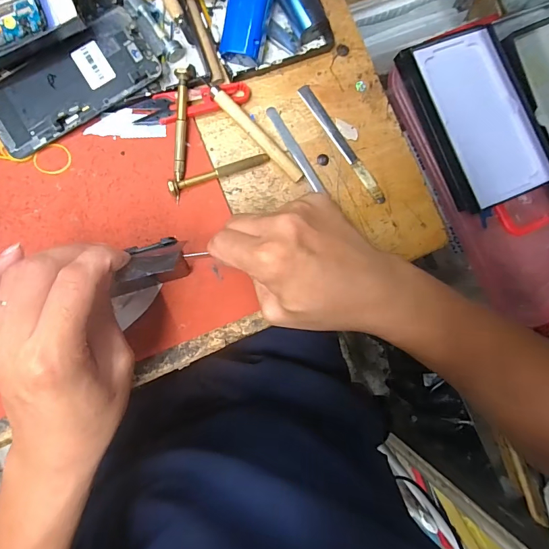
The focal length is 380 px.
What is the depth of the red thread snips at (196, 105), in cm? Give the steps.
Edges: (133, 112), (247, 85)
True size across the line of sight ≈ 10.1 cm
Size in pixels = √((247 − 133)² + (112 − 85)²) = 117 px
Distance = focal length × true size / size in pixels = 380 × 10.1 / 117 = 32.8 cm
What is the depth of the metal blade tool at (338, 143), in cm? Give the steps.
Edges: (301, 87), (383, 202)
True size across the line of sight ≈ 13.0 cm
Size in pixels = √((383 − 301)² + (202 − 87)²) = 141 px
Distance = focal length × true size / size in pixels = 380 × 13.0 / 141 = 35.0 cm
